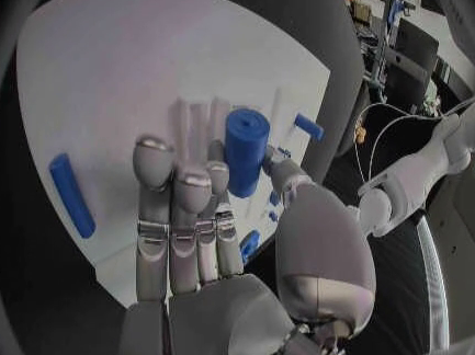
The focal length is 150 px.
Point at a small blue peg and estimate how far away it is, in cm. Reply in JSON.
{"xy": [308, 127], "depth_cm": 18.6}
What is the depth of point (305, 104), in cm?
20.9
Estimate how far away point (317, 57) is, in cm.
17.9
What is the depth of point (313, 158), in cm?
38.2
